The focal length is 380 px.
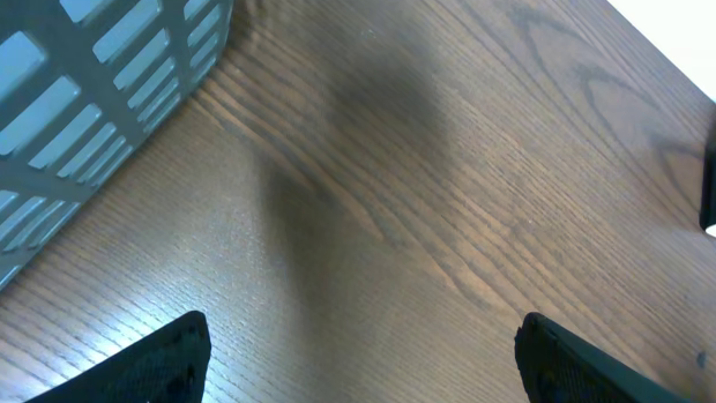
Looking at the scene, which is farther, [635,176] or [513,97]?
[635,176]

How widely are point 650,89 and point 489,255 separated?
0.277 metres

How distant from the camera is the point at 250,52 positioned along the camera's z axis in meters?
0.270

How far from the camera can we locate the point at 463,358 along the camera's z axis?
0.284 meters

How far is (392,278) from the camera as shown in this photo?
10.91 inches

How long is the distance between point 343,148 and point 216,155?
0.089 meters

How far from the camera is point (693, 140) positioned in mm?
401

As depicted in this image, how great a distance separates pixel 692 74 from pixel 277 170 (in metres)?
0.470

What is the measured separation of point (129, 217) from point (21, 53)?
170 millimetres

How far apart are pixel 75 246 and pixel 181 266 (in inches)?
2.37

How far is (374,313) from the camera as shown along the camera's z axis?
0.884ft

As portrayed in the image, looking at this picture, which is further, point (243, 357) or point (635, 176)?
point (635, 176)

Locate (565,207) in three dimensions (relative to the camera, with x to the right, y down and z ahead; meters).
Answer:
(0.187, 0.005, 0.335)

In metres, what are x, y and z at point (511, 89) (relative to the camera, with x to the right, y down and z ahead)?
(0.138, -0.101, 0.337)

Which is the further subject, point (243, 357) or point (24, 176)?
point (243, 357)

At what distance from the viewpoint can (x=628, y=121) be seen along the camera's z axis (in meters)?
0.376

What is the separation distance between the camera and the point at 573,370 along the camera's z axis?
6.9 centimetres

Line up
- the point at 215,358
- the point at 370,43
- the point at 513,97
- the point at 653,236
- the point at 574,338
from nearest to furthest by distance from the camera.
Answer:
the point at 574,338 → the point at 215,358 → the point at 370,43 → the point at 513,97 → the point at 653,236

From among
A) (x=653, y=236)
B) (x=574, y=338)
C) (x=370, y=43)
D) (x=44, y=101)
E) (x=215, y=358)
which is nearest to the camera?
(x=574, y=338)

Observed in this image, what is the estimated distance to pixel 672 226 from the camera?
372 mm

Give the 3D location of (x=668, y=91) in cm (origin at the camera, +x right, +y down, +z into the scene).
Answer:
(33.7, -11.9, 40.0)

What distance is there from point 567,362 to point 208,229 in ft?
0.728

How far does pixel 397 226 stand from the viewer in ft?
0.933
